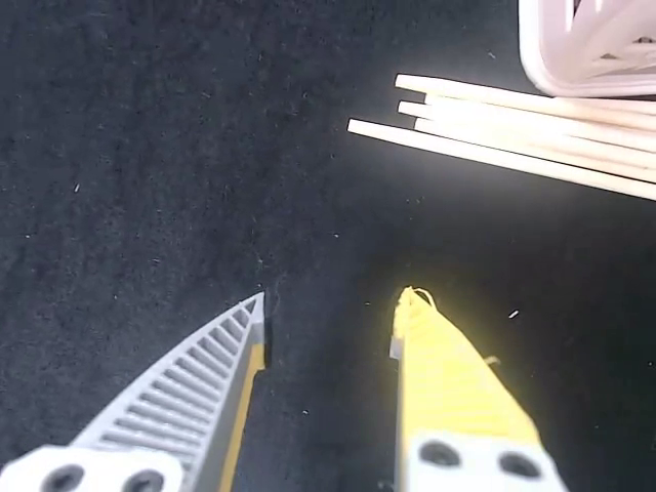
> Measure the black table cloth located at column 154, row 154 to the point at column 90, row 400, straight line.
~10.0 cm
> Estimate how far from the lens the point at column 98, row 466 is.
~7.0 cm
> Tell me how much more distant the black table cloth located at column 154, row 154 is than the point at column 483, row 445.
~10.1 cm
